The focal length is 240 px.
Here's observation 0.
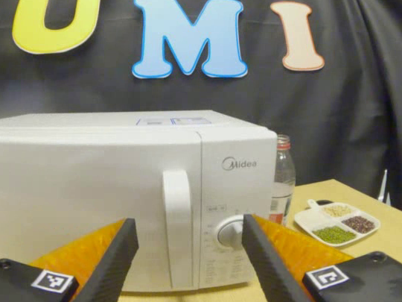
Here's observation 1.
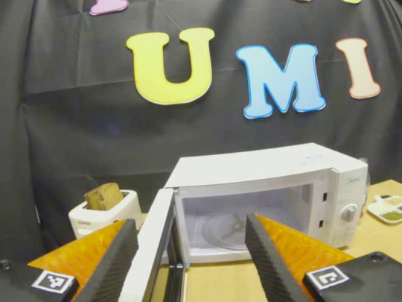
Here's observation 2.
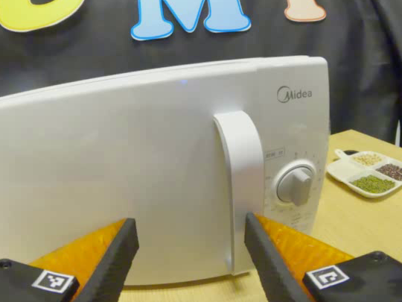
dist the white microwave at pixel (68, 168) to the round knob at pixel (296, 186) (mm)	189
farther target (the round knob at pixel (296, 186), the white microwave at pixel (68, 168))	round knob
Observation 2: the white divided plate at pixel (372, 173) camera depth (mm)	406
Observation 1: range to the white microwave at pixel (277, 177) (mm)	470
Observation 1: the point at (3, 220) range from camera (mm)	637
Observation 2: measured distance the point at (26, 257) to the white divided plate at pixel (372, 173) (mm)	588
